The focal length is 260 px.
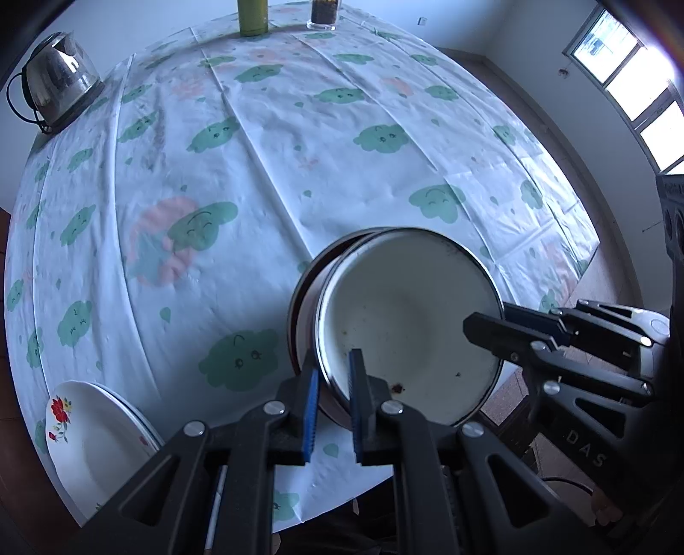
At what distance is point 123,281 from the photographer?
0.186m

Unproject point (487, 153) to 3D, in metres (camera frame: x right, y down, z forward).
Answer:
(0.206, -0.188, 0.274)

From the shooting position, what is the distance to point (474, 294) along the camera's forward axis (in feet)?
0.455

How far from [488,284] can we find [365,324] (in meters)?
0.079

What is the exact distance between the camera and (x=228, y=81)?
0.842 feet

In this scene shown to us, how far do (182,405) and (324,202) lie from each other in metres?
0.213

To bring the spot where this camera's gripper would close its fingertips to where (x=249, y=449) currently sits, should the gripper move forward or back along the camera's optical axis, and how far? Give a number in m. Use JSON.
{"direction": "back", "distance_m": 0.071}

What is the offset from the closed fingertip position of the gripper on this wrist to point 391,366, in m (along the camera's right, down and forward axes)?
(0.036, 0.012, 0.028)

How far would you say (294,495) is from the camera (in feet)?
0.540

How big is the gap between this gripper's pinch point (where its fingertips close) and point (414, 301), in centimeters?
6.5

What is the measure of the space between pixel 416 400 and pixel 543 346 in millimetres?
82

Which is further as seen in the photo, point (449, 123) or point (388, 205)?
point (449, 123)

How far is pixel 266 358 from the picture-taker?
0.618 ft

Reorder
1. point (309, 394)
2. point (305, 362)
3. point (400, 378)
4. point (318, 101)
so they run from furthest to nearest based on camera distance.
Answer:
point (318, 101) → point (400, 378) → point (305, 362) → point (309, 394)

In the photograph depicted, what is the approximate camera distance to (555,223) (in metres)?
0.268

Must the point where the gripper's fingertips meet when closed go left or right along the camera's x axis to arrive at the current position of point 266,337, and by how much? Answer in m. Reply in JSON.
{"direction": "left", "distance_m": 0.052}

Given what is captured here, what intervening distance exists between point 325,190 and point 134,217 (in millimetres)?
197

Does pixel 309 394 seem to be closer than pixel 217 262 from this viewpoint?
Yes

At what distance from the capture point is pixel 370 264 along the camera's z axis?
5.81 inches

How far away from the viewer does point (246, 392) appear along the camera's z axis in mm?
181

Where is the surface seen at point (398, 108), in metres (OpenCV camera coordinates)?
(0.082, -0.238, 0.270)

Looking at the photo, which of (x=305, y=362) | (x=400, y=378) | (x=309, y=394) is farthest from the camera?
(x=400, y=378)

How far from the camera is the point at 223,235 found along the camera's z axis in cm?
20.6

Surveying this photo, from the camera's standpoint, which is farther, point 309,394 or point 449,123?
point 449,123

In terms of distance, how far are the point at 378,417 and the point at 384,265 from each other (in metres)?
0.094

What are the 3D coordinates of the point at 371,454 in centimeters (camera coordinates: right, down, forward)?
(1.1, 4.8, 6.6)

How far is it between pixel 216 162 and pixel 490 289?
262mm
